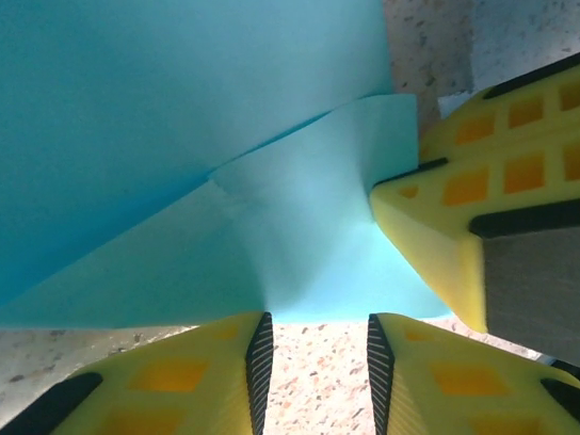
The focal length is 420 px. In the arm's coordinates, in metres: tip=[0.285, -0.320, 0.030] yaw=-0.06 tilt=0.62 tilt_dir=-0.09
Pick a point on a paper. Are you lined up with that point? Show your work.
Paper: pixel (279, 237)
Going straight down, the gripper lands at: (280, 286)
Gap right in the image ≈ 0.000 m
Gap up in the image ≈ 0.015 m
Image right, in the arm's axes = (cos(yaw), sin(yaw)) = (cos(-0.06), sin(-0.06)) = (0.998, -0.060)
Image up, in the arm's axes = (-sin(yaw), cos(yaw)) = (0.060, 0.998)
Move = gap right · image right + gap up · image up = 0.000 · (0.998, -0.060) + 0.015 · (0.060, 0.998) = (0.001, 0.015) m
New position = tip + move = (0.285, -0.320) + (0.001, 0.015) = (0.286, -0.305) m
Distance to move = √(0.001² + 0.015²) = 0.015 m
Lined up (within 0.02 m)? 0.015 < 0.02, so yes
